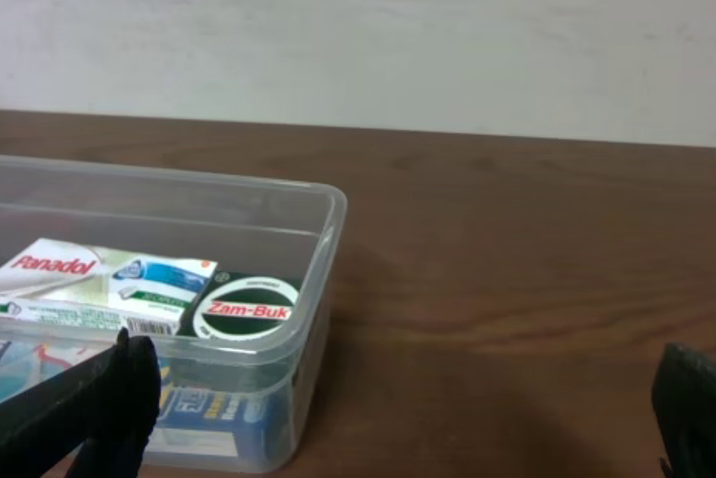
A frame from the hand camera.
Given the gripper's current pointing direction, how far ahead of the fingertips is the tin near (251, 313)?
Answer:
Approximately 14.7 cm
From the jaws, how far left or right is the tin near (251, 313)?
Answer:
Left by 8.4 cm
